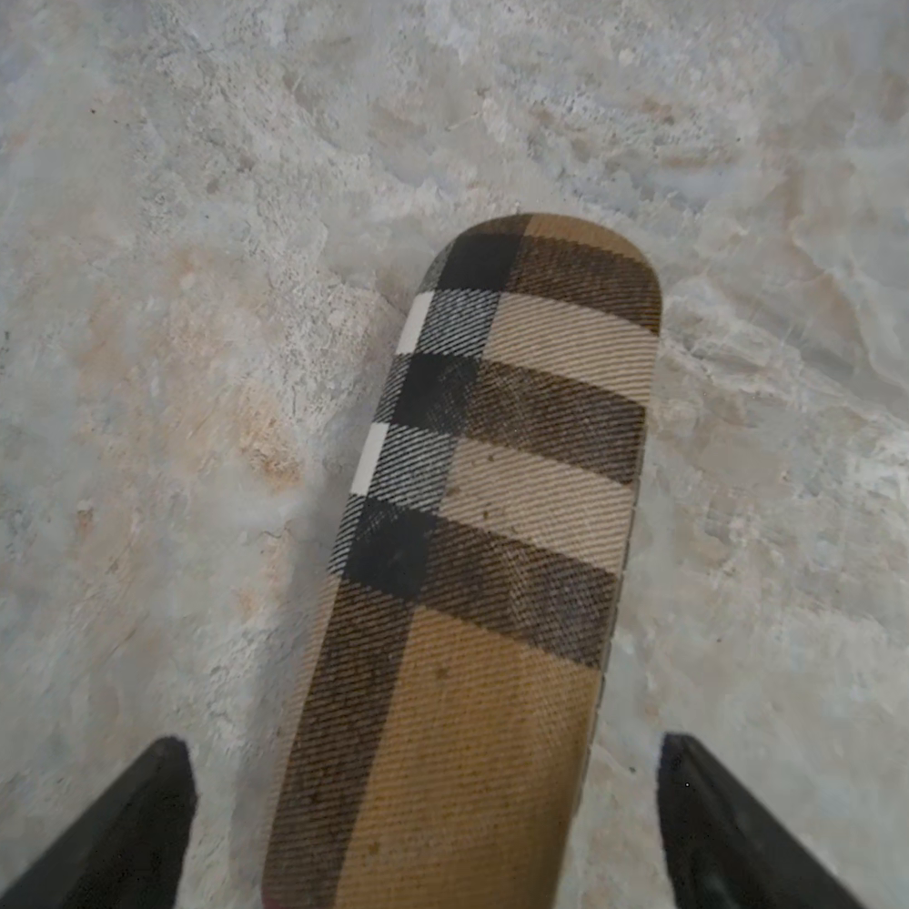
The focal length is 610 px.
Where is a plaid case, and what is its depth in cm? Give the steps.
Pixel: (444, 731)
Endpoints: (331, 562), (612, 624)
Size in the image = √((612 − 331)² + (624 − 562)²) = 288 px
Physical size ≈ 5.9 cm
Depth = focal length × physical size ÷ size in the image = 610 × 5.9 ÷ 288 = 12.5 cm
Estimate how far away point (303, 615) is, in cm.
16.2
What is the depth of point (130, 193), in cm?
21.9
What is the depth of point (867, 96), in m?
0.172
